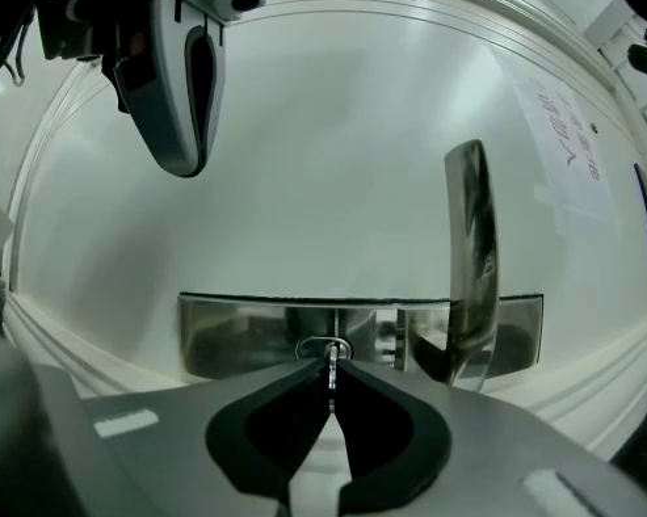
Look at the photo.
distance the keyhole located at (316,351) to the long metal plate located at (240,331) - 6 centimeters
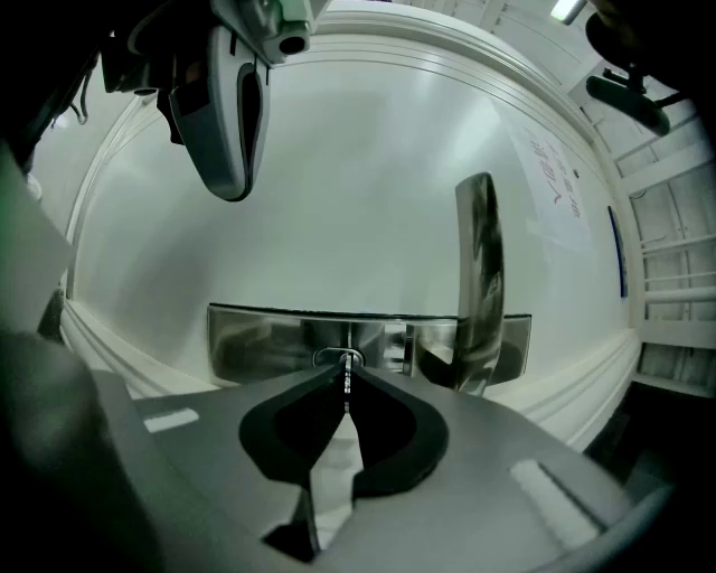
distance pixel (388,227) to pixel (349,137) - 11 centimeters
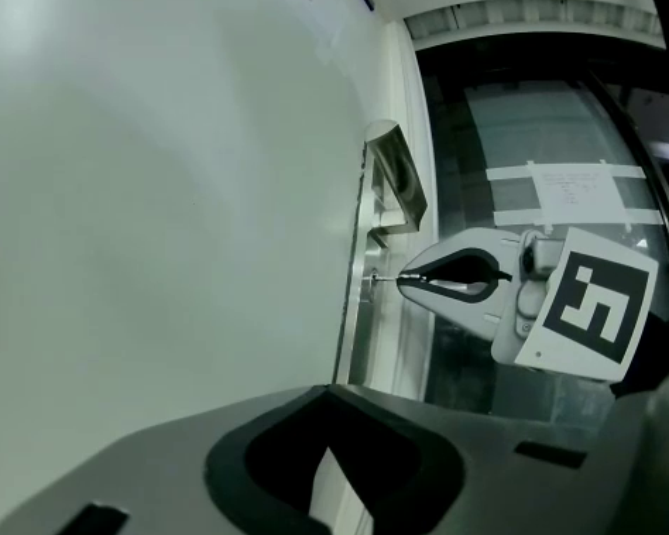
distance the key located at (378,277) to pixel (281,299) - 13 centimeters
